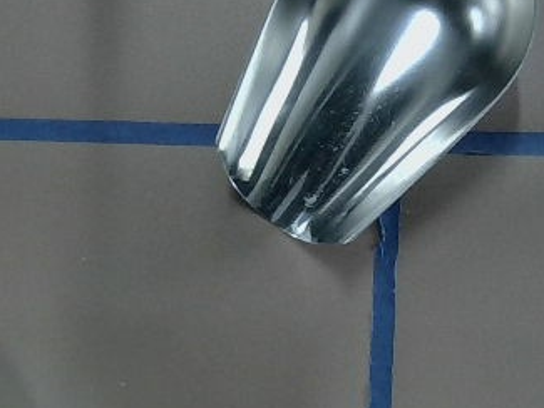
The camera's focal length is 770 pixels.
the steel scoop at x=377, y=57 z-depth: 31 cm.
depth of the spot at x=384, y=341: 33 cm.
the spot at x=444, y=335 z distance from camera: 32 cm.
